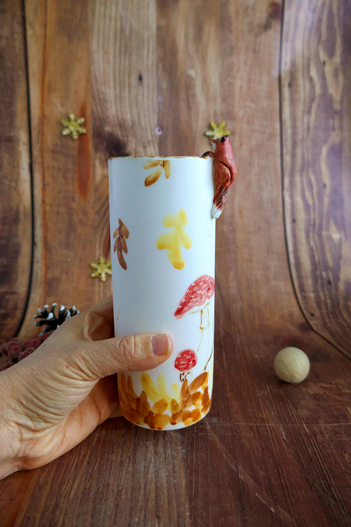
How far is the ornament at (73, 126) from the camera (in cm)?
41.8
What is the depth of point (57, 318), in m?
0.330
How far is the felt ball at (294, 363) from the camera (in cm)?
29.0
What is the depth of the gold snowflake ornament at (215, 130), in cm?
44.8
